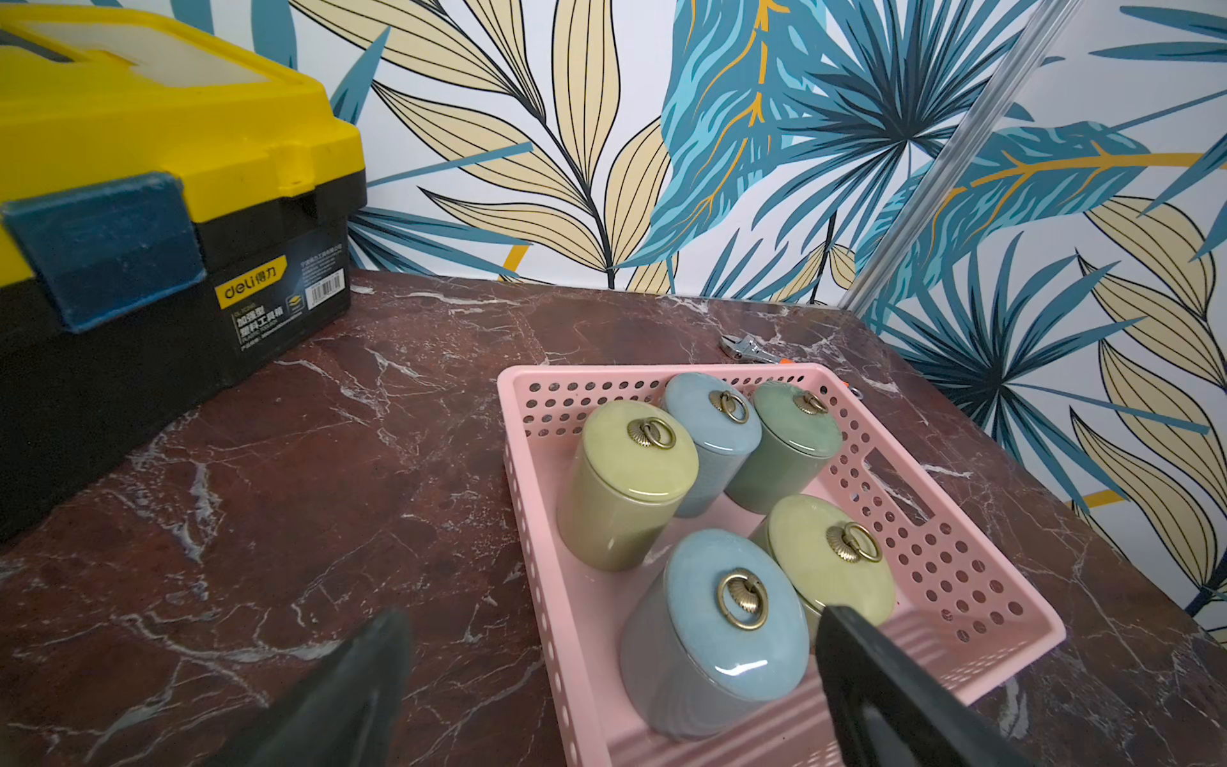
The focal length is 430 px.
If the screen darkens row by row starting at the top, which of the light blue tea canister near x=713, y=653 or the yellow-green canister near x=632, y=475 goes dark first?
Answer:
the yellow-green canister
On which side should I place a label so it stays clear of the basket near x=973, y=621, right or left?
Answer:
left
